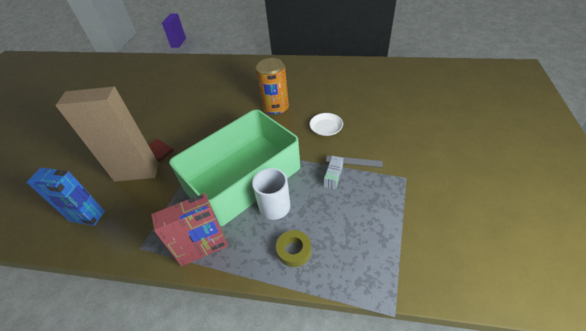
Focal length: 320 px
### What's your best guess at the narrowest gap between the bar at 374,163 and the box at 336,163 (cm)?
0.5

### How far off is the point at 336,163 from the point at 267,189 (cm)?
14.6

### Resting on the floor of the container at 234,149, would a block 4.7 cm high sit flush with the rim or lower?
yes

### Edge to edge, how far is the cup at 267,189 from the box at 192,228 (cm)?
7.6

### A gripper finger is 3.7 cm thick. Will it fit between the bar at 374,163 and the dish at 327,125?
yes

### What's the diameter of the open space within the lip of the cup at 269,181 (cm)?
5.4

